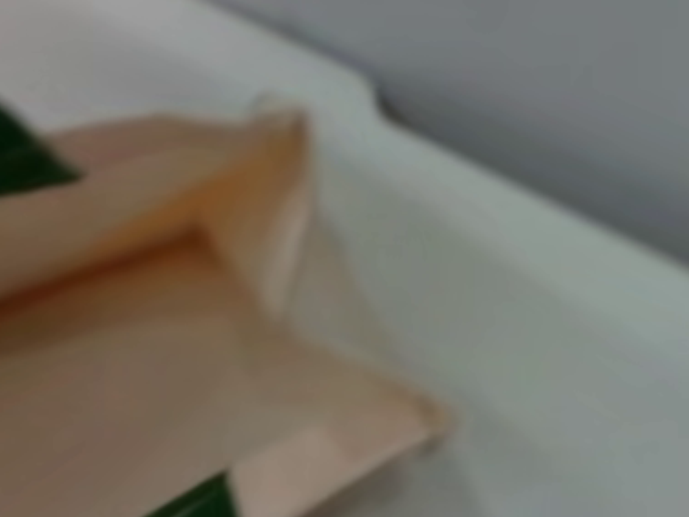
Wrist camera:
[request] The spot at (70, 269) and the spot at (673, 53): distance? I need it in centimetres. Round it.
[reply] about 26 centimetres
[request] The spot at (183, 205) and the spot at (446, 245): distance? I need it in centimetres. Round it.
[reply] about 12 centimetres
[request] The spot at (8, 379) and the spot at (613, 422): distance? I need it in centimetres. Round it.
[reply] about 24 centimetres
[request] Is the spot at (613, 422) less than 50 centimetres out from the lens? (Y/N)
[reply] Y
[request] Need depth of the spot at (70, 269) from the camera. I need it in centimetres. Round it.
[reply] about 47 centimetres
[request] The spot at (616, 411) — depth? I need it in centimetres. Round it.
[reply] about 39 centimetres
